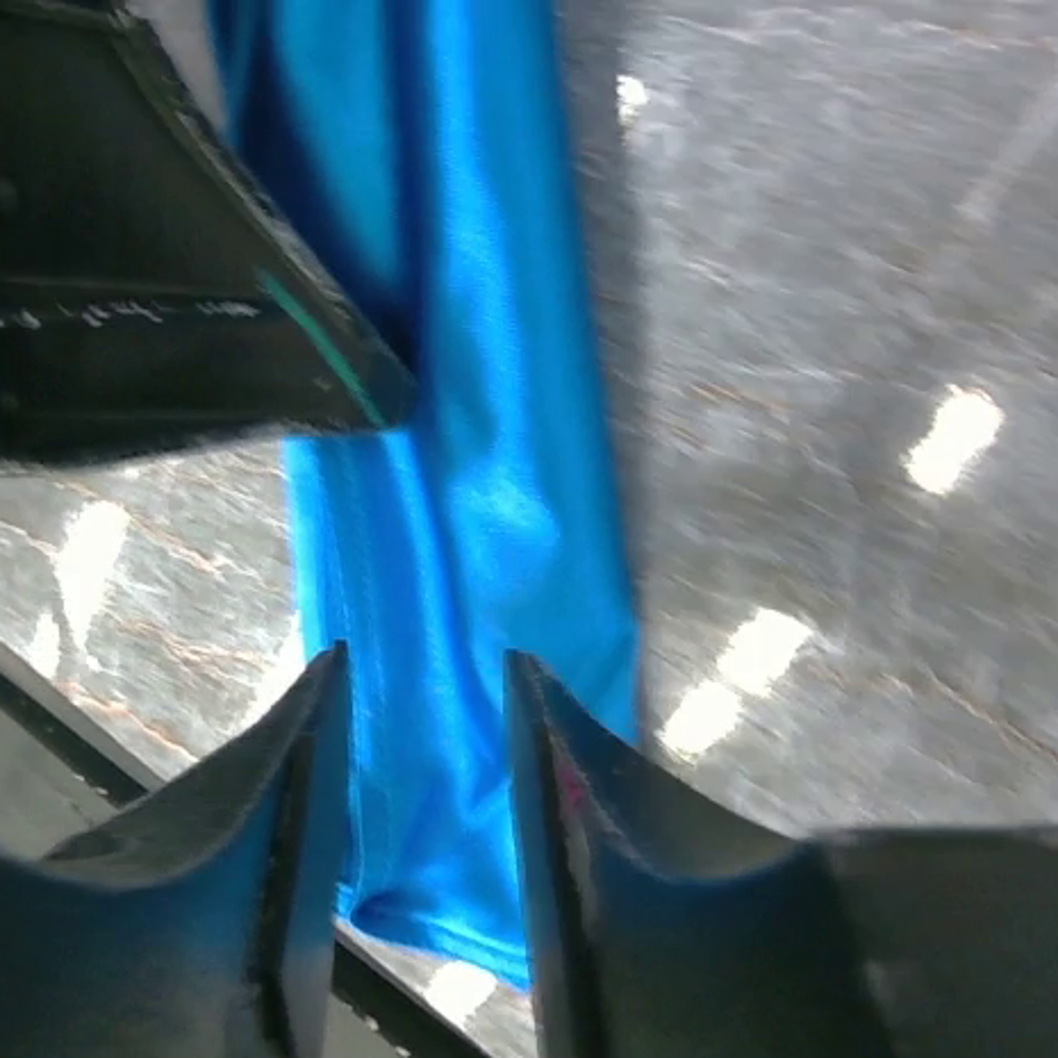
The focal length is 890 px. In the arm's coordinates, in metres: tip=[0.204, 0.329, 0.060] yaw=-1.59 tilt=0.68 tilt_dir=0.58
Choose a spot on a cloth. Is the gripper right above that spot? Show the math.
Cloth: pixel (456, 535)
Spot straight below the gripper: (510, 591)
Offset right in the picture: about -0.012 m
Offset up in the picture: about 0.010 m
Picture right, in the arm's axes = (cos(yaw), sin(yaw)) = (cos(-1.59), sin(-1.59)) = (-0.019, -1.000)
Picture up, in the arm's axes = (-sin(yaw), cos(yaw)) = (1.000, -0.019)
Move = offset right * picture right + offset up * picture up = -0.012 * (-0.019, -1.000) + 0.010 * (1.000, -0.019) = (0.010, 0.012) m
Target = tip + move = (0.204, 0.329) + (0.010, 0.012) = (0.214, 0.341) m
Length of the move = sqrt(0.010^2 + 0.012^2) = 0.016 m
Lined up (within 0.02 m)? 0.016 < 0.02, so yes
